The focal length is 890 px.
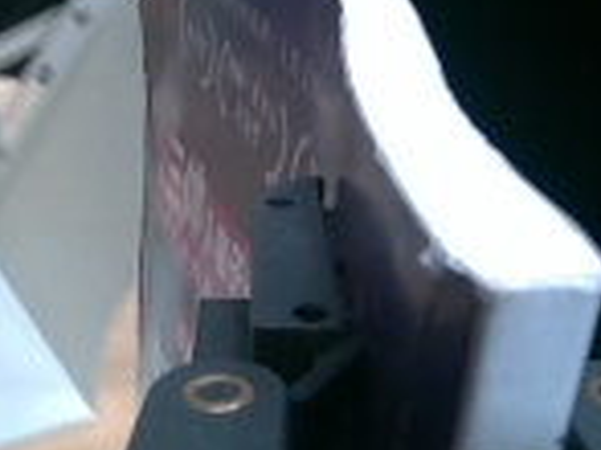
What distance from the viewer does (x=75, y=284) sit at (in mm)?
452

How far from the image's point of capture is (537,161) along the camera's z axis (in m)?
1.35

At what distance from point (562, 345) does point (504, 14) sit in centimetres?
136.8

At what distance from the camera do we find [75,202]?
0.45 m

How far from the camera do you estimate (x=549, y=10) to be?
1317 mm

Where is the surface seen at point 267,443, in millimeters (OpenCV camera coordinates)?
(-2, 16, 65)

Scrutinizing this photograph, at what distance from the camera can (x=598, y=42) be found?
4.201 ft

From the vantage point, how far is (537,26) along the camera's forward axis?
133.0 centimetres

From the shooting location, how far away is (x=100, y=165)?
0.44 meters

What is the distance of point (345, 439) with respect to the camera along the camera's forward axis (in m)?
0.08

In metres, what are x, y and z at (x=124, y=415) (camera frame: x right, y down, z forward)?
(-0.093, 0.100, 0.469)

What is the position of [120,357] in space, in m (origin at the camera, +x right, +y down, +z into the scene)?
(-0.102, 0.075, 0.502)

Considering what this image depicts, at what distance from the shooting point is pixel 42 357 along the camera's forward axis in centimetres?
45.6
